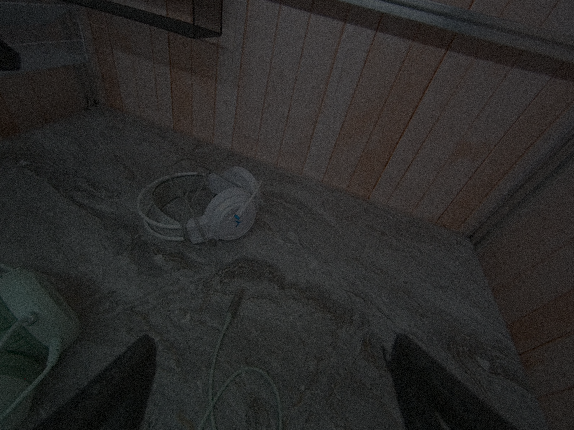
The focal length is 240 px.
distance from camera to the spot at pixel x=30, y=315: 0.22 metres
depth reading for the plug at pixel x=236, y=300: 0.36 metres
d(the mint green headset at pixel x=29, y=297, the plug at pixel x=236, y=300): 0.23 metres
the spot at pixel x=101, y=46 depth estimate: 0.65 metres
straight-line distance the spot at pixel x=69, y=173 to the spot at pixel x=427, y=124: 0.79 metres
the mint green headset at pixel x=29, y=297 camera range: 0.23 metres
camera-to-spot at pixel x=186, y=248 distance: 0.42 metres
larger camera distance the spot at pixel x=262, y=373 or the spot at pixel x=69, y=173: the spot at pixel x=69, y=173
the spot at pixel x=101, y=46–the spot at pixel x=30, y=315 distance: 0.75 metres
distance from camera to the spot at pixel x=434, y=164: 0.61 metres
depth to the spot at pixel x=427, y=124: 0.57 metres
